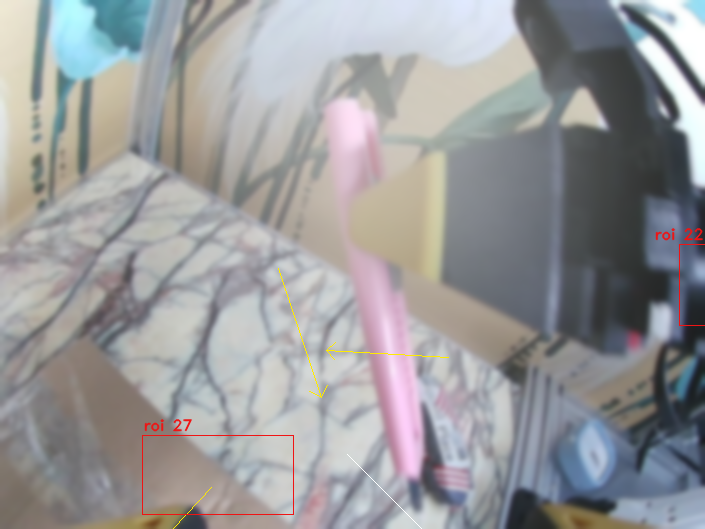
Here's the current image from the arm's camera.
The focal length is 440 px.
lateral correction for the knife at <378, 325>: right
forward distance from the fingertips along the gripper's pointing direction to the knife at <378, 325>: 7 centimeters
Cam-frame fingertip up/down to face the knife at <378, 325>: up
